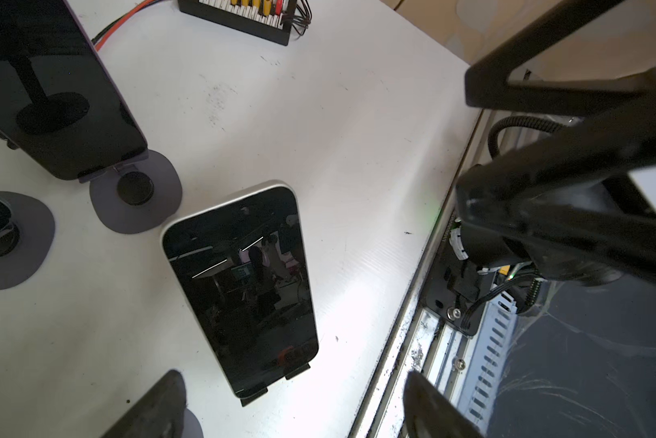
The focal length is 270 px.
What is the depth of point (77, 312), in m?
0.242
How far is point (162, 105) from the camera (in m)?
0.303
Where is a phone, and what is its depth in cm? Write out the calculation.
Pixel: (243, 292)
Endpoints: (197, 319), (305, 266)
Span in the image = sqrt((305 - 197)^2 + (319 - 266)^2) = 120 px
Actual span: about 6.8 cm
Depth = focal length * actual span / span in the image = 270 * 6.8 / 120 = 15.3 cm
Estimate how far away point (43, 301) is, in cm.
23.9
